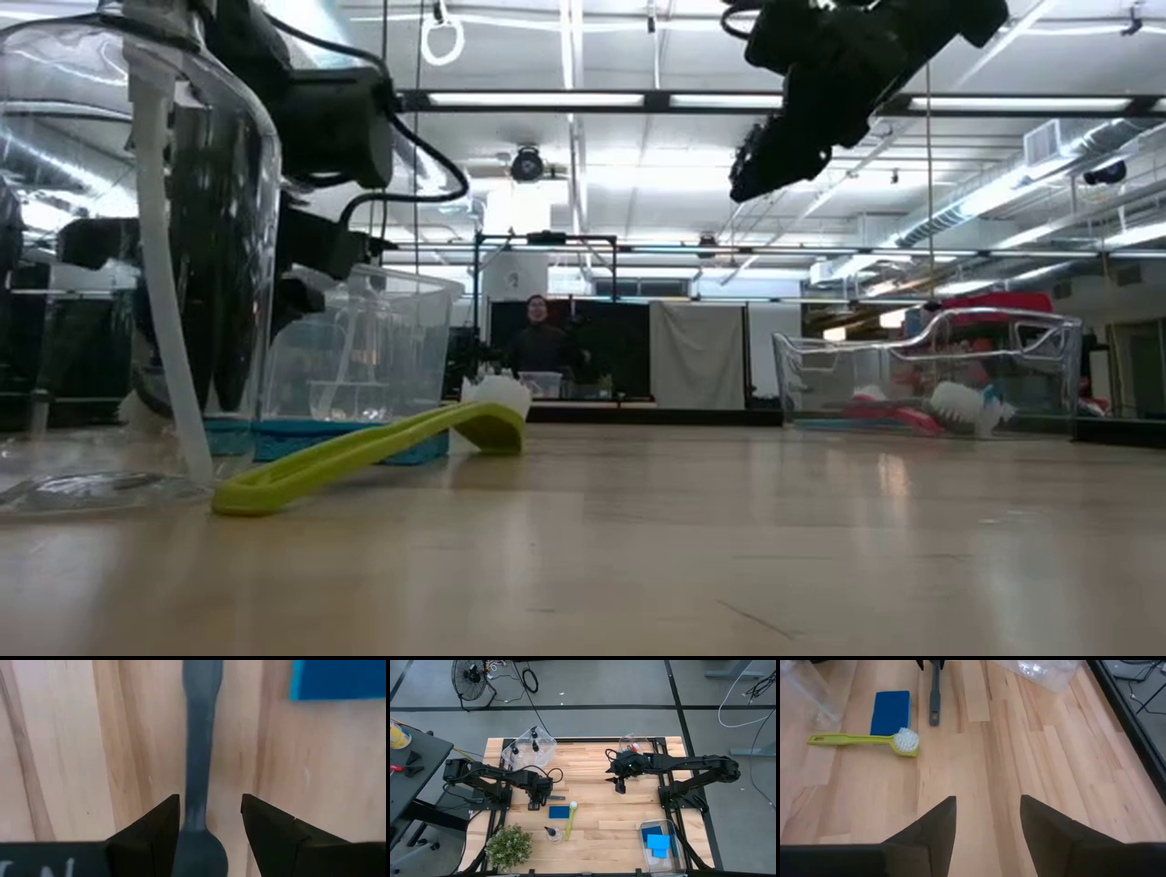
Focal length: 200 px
How far should I advance the hand so its fingertips are level with the grey brush at column 200, row 763?
Answer: 0.7 inches ahead.
how do i move the hand so it points straight at the grey brush at column 200, row 763, left/right and up/down
Answer: 0.2 inches to the left and 0.7 inches up, roughly.
